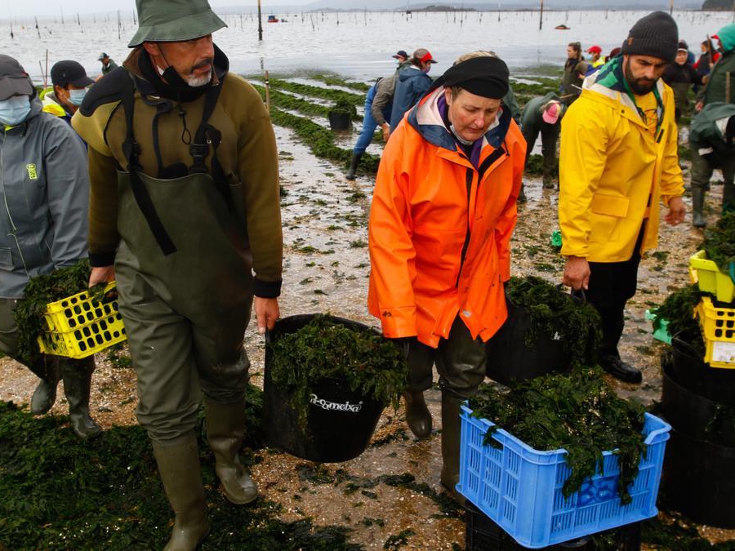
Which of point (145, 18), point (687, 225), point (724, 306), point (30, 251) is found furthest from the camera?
point (687, 225)

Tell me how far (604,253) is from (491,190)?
4.94 ft

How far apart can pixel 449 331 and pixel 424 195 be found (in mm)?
673

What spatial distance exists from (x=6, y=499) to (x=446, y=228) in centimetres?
261

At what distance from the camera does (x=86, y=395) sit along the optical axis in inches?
170

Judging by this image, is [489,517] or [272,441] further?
[272,441]

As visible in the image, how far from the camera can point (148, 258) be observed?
299cm

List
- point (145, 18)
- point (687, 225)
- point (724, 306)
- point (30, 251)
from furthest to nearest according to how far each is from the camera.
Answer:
point (687, 225)
point (30, 251)
point (724, 306)
point (145, 18)

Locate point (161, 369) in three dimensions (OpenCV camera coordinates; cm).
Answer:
(-87, 40, 308)

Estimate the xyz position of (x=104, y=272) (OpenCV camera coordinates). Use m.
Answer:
(-1.27, -0.02, 3.48)

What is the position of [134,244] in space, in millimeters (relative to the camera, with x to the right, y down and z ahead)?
(-964, -128, 2998)

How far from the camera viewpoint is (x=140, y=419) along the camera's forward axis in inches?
123

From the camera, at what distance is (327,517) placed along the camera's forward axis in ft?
11.8

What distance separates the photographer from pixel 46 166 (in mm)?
3990

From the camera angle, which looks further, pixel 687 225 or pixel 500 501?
pixel 687 225

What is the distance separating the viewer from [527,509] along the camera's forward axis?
8.86 feet

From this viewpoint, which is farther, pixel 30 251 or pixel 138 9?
pixel 30 251

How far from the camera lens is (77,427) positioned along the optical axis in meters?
4.29

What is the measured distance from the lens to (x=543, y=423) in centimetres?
290

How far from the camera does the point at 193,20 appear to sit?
8.90ft

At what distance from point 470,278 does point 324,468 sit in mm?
1401

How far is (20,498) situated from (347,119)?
13.1 metres

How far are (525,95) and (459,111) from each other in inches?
806
